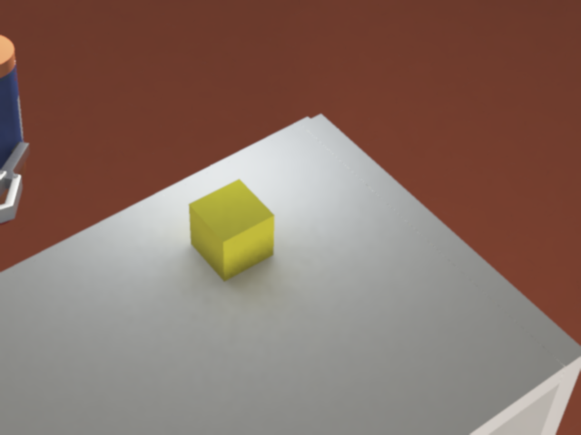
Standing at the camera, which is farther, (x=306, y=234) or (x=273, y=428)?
(x=306, y=234)

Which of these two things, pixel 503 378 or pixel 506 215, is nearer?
pixel 503 378

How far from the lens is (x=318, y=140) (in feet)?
2.496

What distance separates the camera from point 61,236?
241.0 centimetres

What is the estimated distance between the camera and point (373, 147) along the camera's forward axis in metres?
2.615

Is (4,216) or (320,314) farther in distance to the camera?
(4,216)

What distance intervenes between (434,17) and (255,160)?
7.464ft

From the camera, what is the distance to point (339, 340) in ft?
2.143

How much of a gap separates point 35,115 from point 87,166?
0.211 m

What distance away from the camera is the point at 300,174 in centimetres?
74.0

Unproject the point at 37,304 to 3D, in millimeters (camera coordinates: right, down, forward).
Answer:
(-146, 50, 664)

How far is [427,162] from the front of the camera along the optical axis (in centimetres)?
258.7

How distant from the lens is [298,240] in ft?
2.304

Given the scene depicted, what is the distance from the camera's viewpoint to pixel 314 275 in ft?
2.246

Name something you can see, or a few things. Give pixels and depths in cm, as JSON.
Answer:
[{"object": "cube", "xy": [231, 229], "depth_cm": 65.8}]

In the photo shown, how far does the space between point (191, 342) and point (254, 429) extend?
67 mm

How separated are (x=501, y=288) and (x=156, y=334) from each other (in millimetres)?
205

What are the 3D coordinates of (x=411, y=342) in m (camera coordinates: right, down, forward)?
(0.069, 0.071, 0.654)
